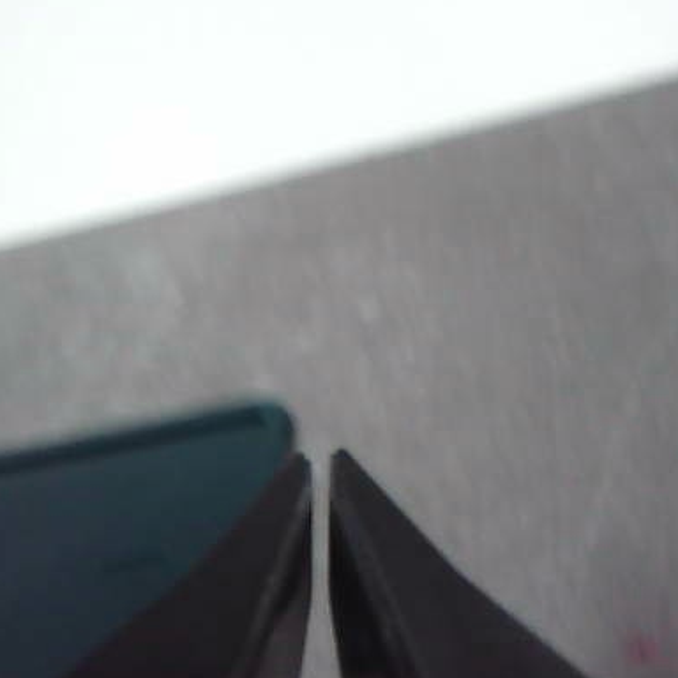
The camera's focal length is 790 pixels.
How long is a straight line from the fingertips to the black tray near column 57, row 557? 298 mm
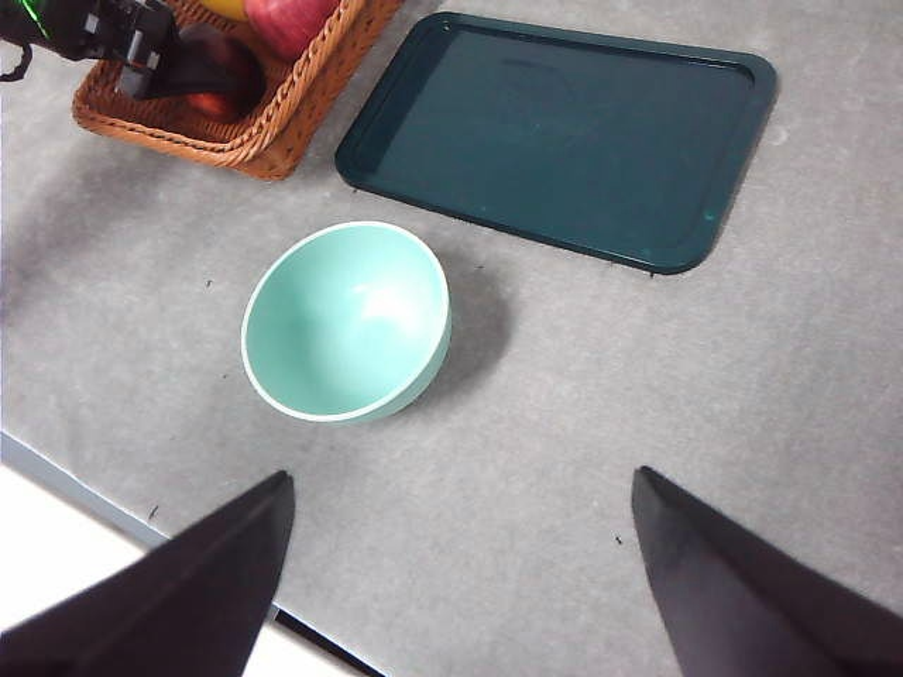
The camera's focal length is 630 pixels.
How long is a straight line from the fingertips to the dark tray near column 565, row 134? 345 mm
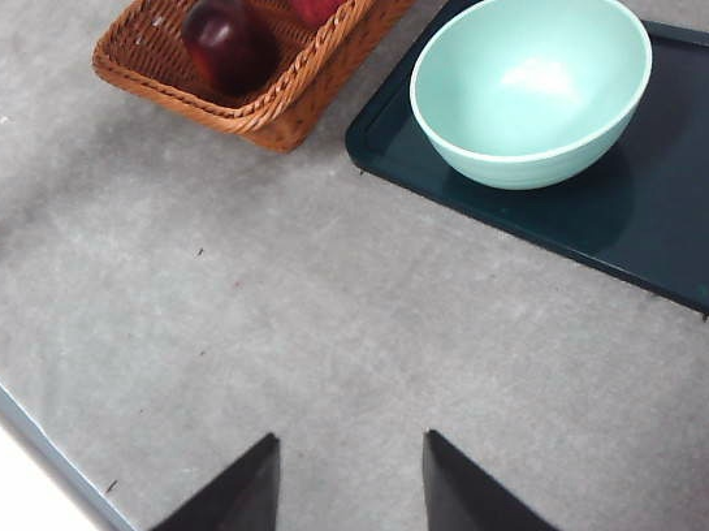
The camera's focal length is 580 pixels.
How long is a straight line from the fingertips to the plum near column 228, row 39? 359 mm
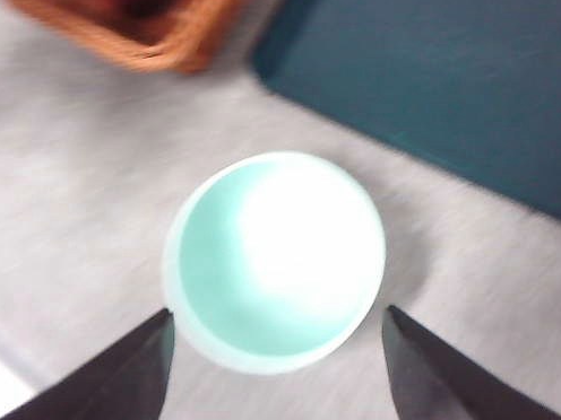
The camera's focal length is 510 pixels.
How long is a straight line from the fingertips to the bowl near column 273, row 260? 200 mm
